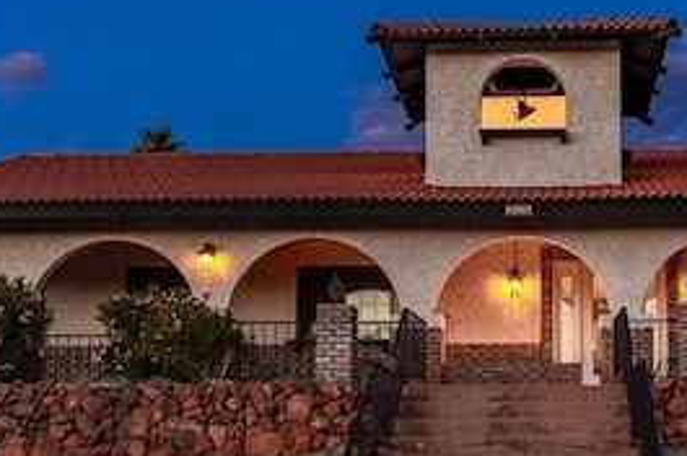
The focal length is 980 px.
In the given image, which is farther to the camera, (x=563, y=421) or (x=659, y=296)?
(x=659, y=296)

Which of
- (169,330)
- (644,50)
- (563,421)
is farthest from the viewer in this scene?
(644,50)

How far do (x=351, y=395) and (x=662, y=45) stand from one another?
843 centimetres

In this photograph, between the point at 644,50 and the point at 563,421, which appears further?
the point at 644,50

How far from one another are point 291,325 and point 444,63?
5.11m

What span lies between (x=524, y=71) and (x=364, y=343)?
5.47 m

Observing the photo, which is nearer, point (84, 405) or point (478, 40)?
point (84, 405)

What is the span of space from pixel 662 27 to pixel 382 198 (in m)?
5.37

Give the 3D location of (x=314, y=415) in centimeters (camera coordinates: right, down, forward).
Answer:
(-33, 229, 1193)

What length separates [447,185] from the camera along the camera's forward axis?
1604 cm

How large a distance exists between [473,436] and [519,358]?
6.29 meters

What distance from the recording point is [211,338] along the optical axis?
46.1 feet

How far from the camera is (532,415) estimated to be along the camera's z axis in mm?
10993

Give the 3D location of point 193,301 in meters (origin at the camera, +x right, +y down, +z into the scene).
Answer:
(-2.09, 1.07, 14.42)

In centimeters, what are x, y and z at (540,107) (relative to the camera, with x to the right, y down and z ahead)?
(329, -201, 1619)

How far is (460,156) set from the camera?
16166 mm

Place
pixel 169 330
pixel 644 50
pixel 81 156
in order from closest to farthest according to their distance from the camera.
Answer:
1. pixel 169 330
2. pixel 644 50
3. pixel 81 156

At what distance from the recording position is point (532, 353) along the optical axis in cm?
1672

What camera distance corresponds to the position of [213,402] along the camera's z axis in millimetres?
12264

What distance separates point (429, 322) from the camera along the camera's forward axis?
50.0ft

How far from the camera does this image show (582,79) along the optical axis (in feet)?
53.0

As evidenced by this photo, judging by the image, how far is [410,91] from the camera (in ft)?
59.9

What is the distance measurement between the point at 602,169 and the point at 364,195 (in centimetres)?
394
